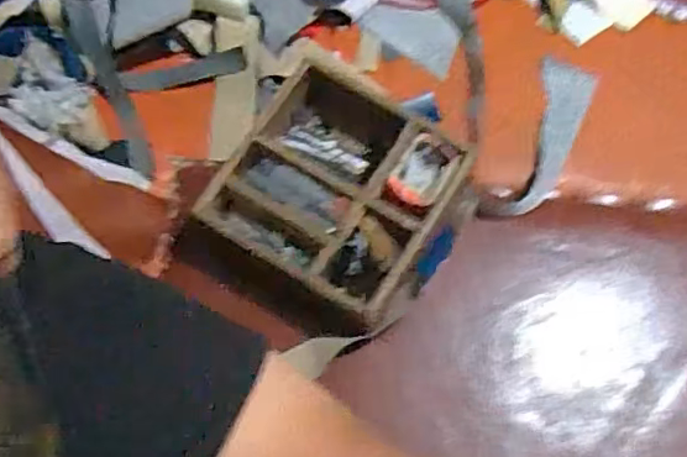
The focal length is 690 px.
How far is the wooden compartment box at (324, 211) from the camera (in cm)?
75.2
